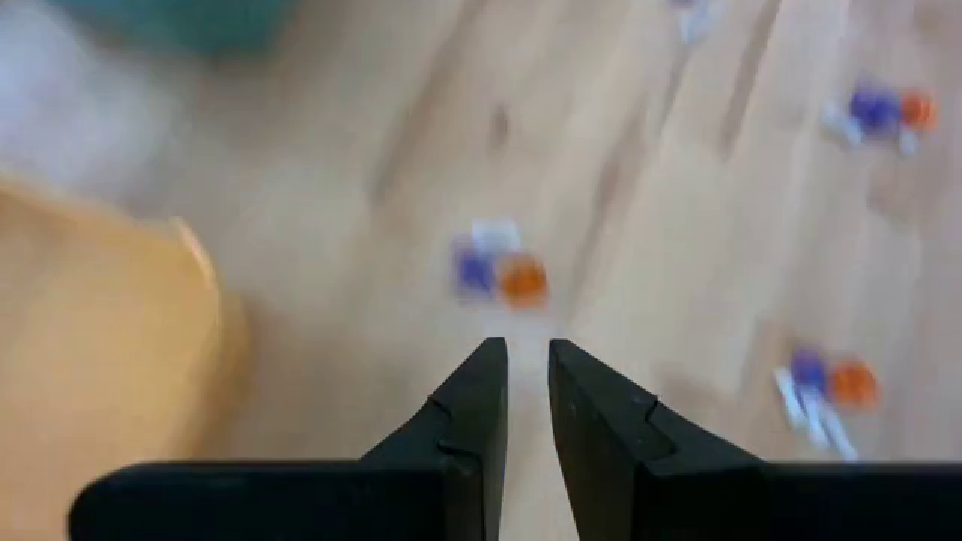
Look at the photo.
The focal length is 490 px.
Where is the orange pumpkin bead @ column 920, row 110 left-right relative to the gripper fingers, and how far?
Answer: 25.6 centimetres to the right
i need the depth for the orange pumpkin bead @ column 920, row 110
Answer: Approximately 29.5 centimetres
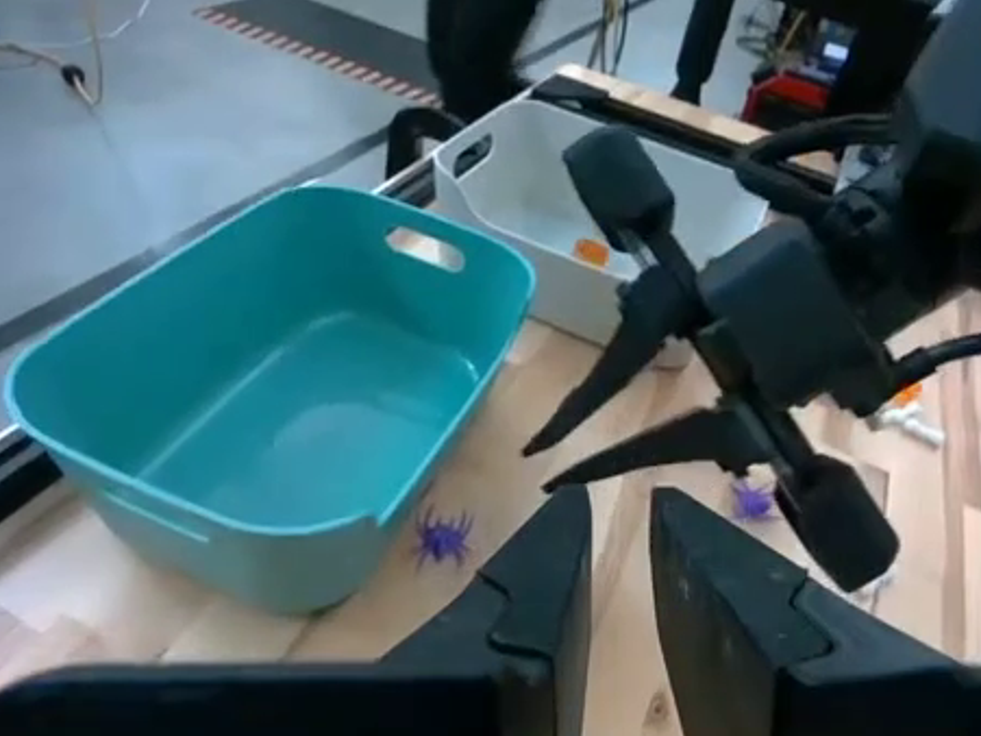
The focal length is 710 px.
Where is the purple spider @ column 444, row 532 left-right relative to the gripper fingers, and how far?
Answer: 6.3 centimetres to the left
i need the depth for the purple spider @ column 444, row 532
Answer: Approximately 32.6 centimetres
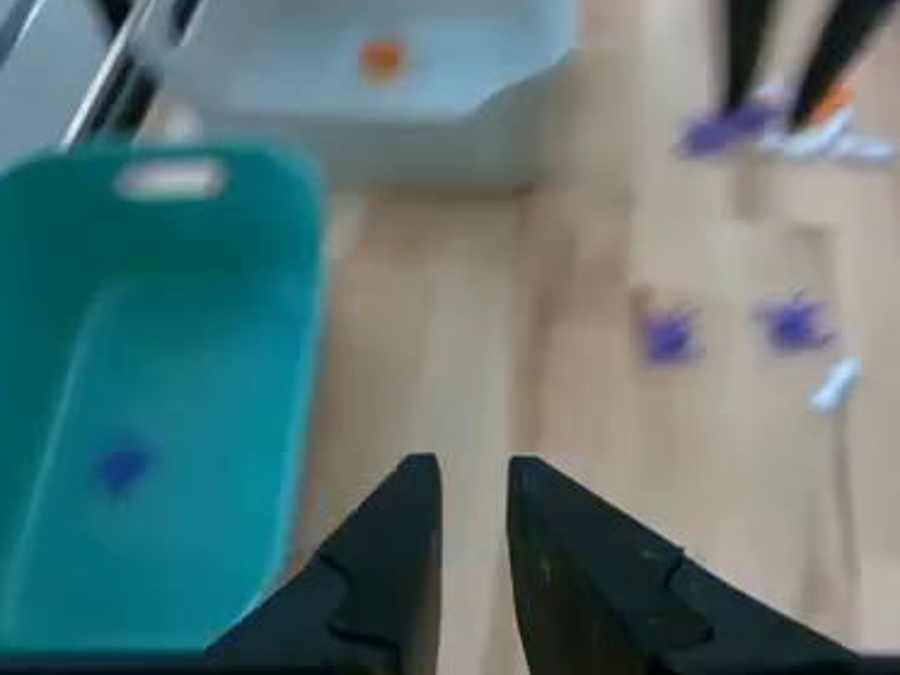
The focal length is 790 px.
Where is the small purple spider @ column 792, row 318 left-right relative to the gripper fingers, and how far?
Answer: 15.8 centimetres to the right
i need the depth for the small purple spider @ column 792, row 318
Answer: Approximately 34.0 centimetres
